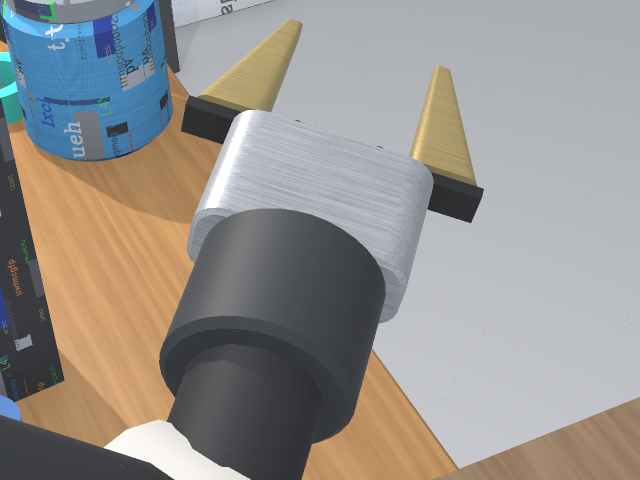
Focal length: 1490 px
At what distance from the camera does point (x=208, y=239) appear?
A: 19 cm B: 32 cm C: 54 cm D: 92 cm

C

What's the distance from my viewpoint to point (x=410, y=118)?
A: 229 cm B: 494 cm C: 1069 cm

A

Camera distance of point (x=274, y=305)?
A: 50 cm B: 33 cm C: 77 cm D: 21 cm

A

